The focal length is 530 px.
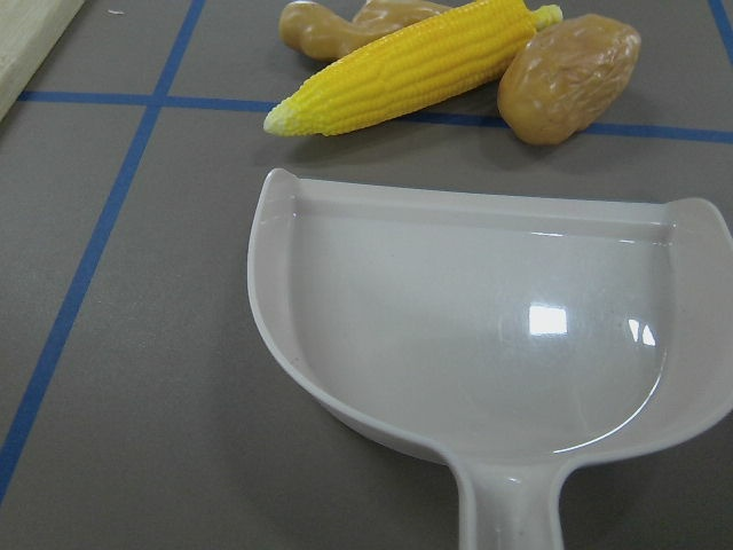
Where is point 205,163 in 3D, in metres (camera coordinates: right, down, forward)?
(-0.100, -0.071, 0.331)

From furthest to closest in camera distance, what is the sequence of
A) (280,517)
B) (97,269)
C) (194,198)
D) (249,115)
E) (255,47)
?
(255,47), (249,115), (194,198), (97,269), (280,517)

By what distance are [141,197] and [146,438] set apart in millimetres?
145

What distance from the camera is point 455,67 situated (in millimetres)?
320

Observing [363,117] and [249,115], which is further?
[249,115]

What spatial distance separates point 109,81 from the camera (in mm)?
370

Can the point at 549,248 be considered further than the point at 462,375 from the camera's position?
Yes

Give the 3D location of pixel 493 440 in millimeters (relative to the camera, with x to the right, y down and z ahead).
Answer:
(57, 74, 243)

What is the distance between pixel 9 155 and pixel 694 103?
0.445m

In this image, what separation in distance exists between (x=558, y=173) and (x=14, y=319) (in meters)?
0.316

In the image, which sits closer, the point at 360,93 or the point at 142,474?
the point at 142,474

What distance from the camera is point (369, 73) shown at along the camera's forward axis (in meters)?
0.309

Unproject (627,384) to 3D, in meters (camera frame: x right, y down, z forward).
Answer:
(0.125, 0.051, 0.255)

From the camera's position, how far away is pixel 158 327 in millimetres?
276

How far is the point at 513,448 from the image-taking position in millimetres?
240

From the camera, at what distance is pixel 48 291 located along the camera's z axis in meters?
0.287

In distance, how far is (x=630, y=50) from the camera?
30.9cm

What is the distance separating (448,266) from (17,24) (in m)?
0.351

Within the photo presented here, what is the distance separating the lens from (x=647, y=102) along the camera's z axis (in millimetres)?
350

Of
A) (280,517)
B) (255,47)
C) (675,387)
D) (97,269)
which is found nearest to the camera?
(280,517)

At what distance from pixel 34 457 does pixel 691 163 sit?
0.391 metres

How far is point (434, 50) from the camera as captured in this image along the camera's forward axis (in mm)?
314

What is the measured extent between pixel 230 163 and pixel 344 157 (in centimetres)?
7.0
